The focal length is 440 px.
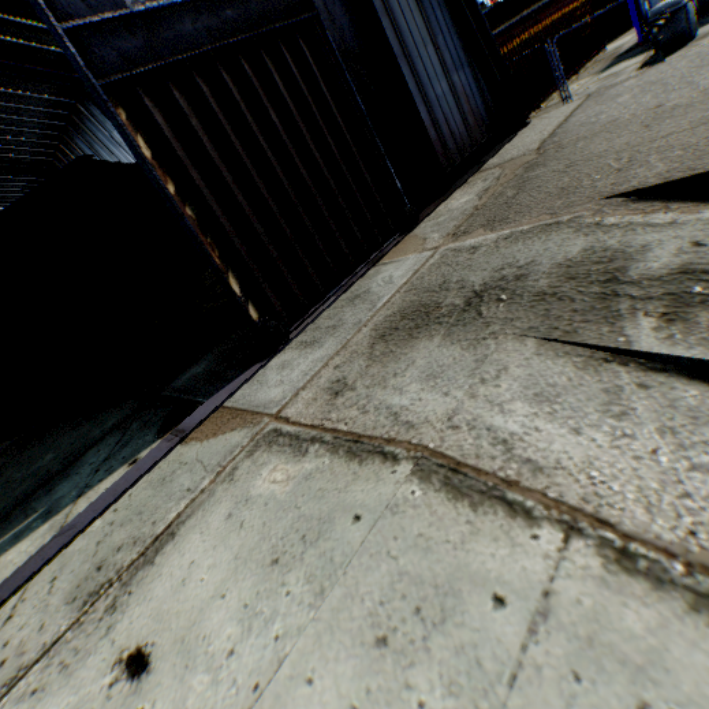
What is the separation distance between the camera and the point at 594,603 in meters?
2.50

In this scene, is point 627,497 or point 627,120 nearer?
point 627,497

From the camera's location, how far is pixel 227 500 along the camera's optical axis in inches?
166

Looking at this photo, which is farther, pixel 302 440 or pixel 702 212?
pixel 702 212

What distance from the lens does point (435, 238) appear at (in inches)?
313

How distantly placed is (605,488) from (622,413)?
676 mm

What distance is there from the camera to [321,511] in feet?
11.4

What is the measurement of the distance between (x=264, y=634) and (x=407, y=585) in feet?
3.13

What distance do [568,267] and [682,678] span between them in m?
3.70

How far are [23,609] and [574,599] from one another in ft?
16.4

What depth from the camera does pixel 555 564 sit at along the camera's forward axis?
2682 millimetres

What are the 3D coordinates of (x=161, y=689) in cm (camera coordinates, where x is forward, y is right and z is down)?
(282, -123, 212)

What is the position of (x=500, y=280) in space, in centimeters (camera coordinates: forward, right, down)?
(527, 172, -89)

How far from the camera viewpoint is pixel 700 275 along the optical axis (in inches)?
162

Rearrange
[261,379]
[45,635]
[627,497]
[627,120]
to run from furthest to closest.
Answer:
[627,120]
[261,379]
[45,635]
[627,497]

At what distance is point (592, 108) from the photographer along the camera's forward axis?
34.2 ft

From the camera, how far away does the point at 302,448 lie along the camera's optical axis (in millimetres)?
4327

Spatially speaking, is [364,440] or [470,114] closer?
[364,440]

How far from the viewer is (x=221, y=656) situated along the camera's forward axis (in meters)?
2.82

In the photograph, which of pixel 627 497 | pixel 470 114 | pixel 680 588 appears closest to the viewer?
pixel 680 588

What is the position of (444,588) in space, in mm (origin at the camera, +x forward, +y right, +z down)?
(2711, 521, 1375)

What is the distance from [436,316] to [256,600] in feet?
11.6

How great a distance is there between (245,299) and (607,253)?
485cm
